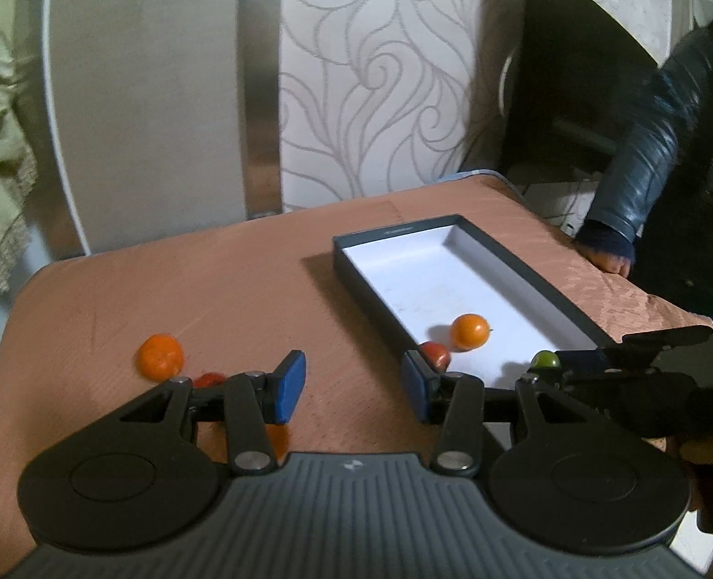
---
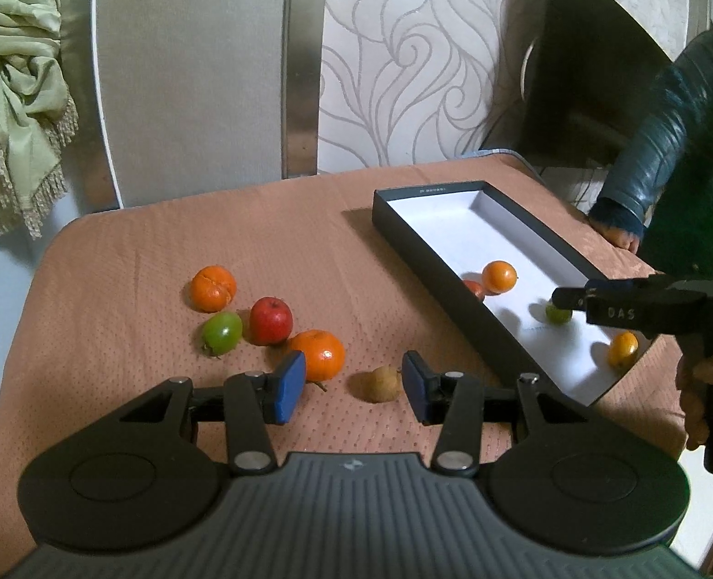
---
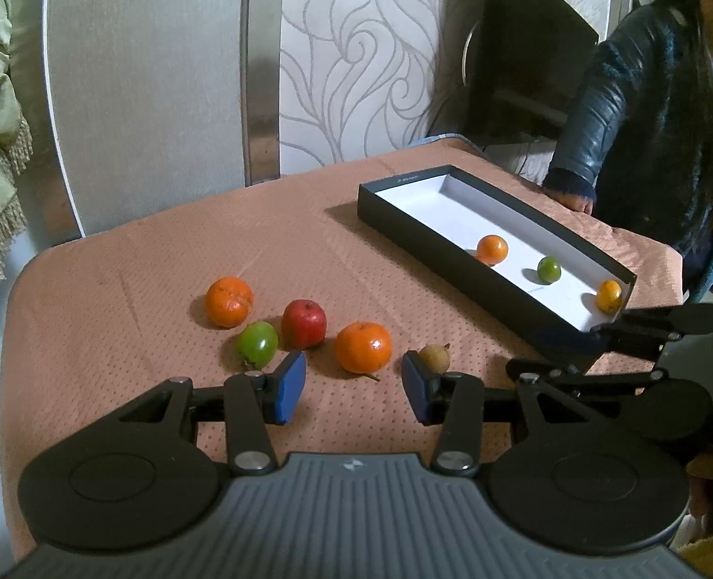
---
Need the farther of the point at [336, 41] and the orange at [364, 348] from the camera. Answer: the point at [336, 41]
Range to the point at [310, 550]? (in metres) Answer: 0.039 m
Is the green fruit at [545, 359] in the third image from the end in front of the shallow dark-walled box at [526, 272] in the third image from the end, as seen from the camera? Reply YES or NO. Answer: YES
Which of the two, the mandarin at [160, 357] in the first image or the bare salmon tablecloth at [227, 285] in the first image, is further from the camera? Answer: the bare salmon tablecloth
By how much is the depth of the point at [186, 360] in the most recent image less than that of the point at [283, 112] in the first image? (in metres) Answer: 0.266 m
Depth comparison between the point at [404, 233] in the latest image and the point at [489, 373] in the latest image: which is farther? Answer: the point at [404, 233] in the latest image
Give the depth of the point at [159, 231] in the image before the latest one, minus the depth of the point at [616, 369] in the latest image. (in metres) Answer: 0.113 m
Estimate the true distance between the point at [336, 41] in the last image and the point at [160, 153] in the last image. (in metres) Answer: 0.365 m
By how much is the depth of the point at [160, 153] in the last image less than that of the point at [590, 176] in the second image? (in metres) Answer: 0.570 m
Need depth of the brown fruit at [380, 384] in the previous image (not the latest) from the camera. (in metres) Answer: 0.215 m
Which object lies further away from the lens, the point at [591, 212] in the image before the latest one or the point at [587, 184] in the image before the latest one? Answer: the point at [587, 184] in the image before the latest one
